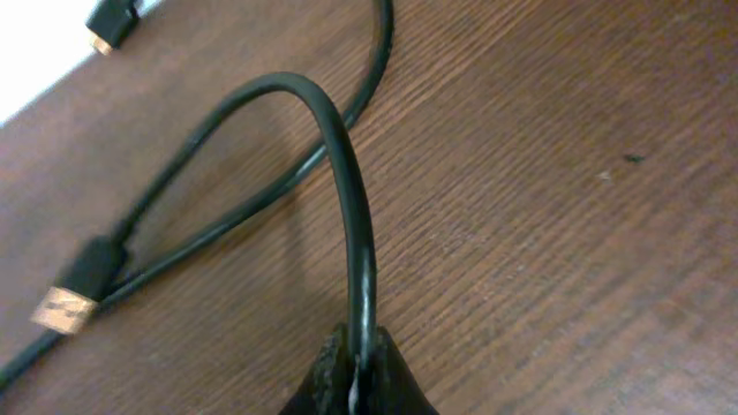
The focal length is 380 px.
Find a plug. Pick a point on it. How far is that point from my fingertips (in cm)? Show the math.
Where the fingertips would meet: pixel (364, 344), depth ≈ 9.5 cm
Plug: pixel (77, 292), depth ≈ 13.6 cm
Ahead = object depth − fingertip depth = 13.6 − 9.5 = 4.1 cm
Right of the fingertips ≈ -10.6 cm
Down from the fingertips ≈ -0.3 cm
Total distance = √(ahead² + right² + down²) = √(4.1² + (-10.6)² + (-0.3)²) = 11.4 cm
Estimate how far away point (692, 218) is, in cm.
10.4
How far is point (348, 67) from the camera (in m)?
0.151
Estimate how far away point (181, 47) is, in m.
0.179
